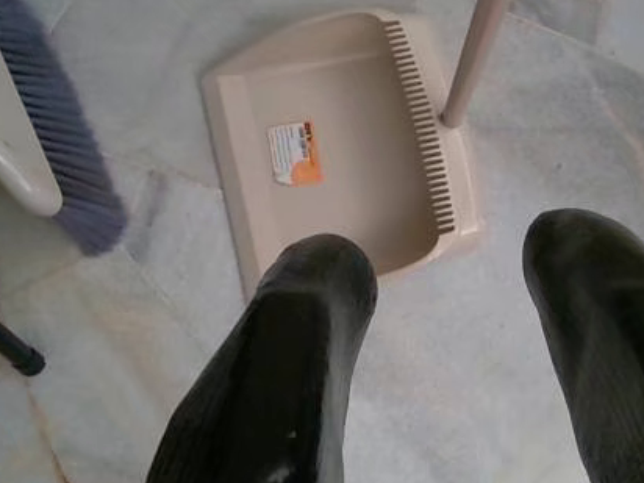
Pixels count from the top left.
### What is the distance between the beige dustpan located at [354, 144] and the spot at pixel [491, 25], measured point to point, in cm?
Approximately 29.3 cm

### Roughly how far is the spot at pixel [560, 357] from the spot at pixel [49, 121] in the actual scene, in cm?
Approximately 60.3 cm

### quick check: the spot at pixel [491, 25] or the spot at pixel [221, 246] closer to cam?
The spot at pixel [491, 25]

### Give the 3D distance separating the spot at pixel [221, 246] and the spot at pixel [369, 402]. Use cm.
Approximately 21.7 cm

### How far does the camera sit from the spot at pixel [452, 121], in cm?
Approximately 54.1 cm

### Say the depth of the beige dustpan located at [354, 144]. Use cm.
Approximately 64.1 cm

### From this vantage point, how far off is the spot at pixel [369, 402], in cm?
Approximately 62.5 cm

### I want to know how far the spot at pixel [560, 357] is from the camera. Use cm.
Approximately 9.4 cm

